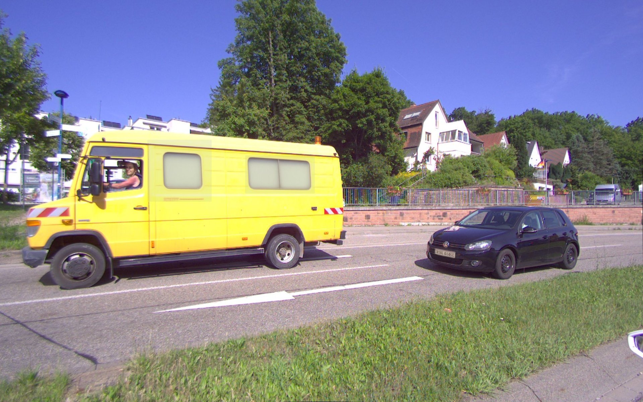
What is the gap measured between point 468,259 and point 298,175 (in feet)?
13.2

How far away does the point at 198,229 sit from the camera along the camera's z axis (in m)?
6.39

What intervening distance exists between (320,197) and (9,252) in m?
7.59

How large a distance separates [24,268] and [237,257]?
172 inches

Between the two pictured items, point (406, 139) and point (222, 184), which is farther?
point (406, 139)

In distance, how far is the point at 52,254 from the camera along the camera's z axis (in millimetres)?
5561

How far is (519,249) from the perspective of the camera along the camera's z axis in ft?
22.9

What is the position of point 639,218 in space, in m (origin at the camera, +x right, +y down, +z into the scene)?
(25.54, 1.17, 26.69)

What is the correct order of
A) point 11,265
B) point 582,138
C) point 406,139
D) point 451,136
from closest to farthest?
1. point 11,265
2. point 406,139
3. point 451,136
4. point 582,138

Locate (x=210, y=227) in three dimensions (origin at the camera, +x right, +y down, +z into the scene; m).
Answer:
(-2.23, 0.45, 6.48)

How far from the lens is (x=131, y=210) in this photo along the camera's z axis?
581 centimetres

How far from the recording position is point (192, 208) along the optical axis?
248 inches

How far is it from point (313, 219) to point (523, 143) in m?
84.4

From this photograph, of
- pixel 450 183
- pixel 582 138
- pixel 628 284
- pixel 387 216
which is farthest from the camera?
pixel 582 138

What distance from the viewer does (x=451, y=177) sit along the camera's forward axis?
28850 millimetres

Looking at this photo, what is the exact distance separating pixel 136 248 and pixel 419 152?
35.9 meters

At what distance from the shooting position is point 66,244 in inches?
225

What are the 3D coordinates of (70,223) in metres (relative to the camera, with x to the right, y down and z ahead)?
(-4.13, 0.31, 5.38)

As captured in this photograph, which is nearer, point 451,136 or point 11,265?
point 11,265

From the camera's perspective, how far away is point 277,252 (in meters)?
7.45

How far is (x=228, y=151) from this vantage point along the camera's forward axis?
22.0 feet

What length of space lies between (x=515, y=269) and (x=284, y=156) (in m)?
5.64

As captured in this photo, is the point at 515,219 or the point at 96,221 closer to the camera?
the point at 96,221
